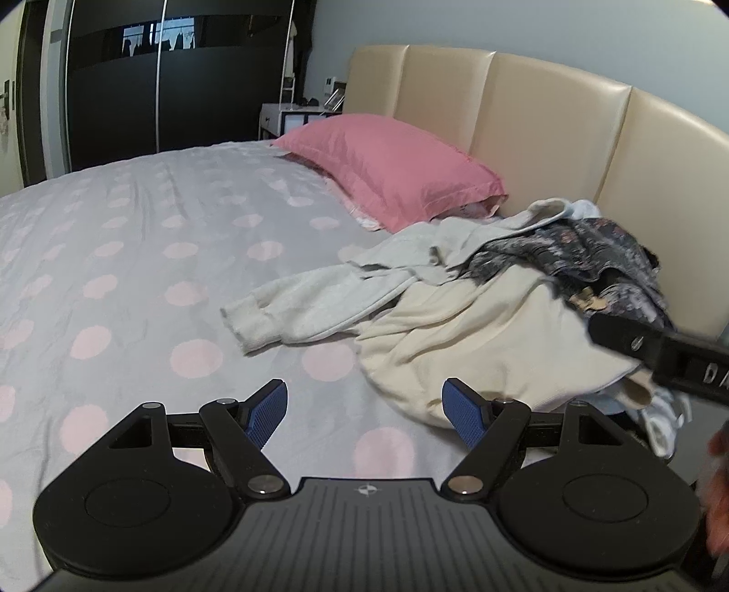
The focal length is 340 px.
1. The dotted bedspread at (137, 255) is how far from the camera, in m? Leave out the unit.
0.564
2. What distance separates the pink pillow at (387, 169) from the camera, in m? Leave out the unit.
0.867
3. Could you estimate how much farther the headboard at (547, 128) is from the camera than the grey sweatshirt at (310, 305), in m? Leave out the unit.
0.244
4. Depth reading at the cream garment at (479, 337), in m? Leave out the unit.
0.374
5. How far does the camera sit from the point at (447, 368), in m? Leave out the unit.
0.360
